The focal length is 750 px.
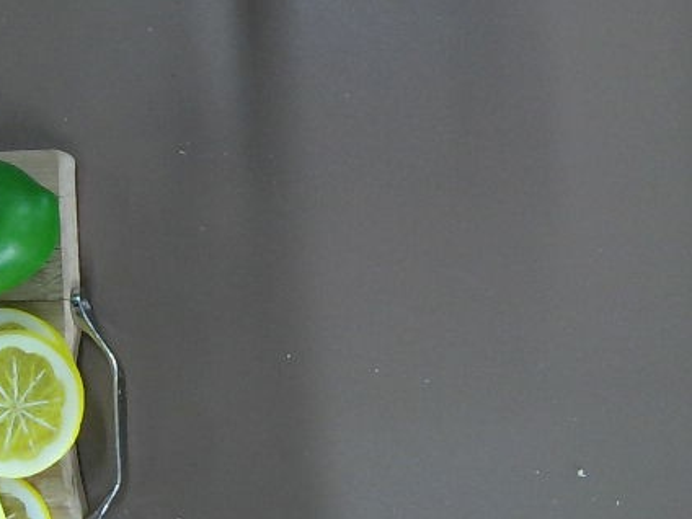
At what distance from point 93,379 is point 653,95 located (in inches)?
10.68

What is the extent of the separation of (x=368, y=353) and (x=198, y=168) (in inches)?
4.35

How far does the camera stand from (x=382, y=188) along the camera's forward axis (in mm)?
330

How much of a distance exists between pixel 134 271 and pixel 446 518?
6.86 inches

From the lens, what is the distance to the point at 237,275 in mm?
331

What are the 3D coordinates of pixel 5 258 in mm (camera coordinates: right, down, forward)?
(-129, 0, 281)

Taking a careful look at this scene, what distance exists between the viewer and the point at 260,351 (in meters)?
0.330

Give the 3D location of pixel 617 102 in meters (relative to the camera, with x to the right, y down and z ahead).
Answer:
(0.115, -0.067, 0.327)

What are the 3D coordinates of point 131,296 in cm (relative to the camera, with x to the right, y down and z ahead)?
(-9.6, 1.6, 33.2)

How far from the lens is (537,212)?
1.073ft

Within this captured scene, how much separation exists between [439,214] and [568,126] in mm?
66

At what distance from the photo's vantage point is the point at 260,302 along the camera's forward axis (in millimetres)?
330

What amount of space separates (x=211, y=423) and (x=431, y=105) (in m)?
0.169

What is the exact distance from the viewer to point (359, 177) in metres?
0.330

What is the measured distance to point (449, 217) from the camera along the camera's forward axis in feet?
1.077

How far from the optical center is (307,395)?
0.329 metres

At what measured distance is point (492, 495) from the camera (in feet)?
1.068

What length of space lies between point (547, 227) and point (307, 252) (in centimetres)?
10.3
